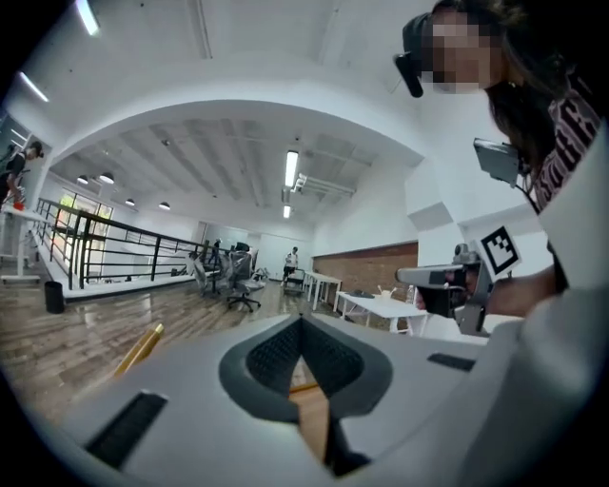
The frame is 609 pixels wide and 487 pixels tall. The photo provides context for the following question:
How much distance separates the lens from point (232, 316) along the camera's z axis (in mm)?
1906

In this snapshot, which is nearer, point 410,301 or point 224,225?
point 410,301

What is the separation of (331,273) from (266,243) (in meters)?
2.831

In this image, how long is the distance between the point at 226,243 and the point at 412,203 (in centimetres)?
582.8

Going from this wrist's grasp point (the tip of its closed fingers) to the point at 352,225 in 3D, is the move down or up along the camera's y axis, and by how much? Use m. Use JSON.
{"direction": "up", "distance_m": 0.417}

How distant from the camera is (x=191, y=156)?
3346mm

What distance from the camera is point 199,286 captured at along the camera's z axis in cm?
234.9

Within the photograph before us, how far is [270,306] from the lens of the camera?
2.745 metres

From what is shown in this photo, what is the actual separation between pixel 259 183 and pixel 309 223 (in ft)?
8.341

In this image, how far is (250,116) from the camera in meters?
0.950

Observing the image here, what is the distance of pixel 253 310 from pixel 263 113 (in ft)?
8.963

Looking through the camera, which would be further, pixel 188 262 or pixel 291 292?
pixel 291 292

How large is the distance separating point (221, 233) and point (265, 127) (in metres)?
4.359

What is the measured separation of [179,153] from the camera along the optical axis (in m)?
3.089

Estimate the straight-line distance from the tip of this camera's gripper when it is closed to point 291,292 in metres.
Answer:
4.587

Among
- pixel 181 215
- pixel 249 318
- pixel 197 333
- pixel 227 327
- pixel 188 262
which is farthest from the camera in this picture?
pixel 181 215

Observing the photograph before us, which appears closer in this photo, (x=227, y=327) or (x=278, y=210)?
(x=227, y=327)

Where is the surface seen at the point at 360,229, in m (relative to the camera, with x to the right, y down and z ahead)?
(1.075, -0.253, 2.550)

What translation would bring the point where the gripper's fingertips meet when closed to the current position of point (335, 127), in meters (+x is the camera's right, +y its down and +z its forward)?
(0.268, -1.014, 0.879)

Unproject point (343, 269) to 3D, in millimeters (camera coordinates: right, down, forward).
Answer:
(955, 618, 3260)

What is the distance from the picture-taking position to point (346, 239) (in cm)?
307.9

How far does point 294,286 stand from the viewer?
14.574ft

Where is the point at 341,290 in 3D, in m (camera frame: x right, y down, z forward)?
(0.896, 1.091, 3.157)

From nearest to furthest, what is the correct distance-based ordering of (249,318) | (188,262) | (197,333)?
(197,333)
(249,318)
(188,262)

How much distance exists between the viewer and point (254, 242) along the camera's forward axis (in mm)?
5665

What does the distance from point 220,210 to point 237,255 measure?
148.77 inches

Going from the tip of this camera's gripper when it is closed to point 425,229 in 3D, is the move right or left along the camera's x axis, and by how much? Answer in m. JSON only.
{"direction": "right", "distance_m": 1.172}
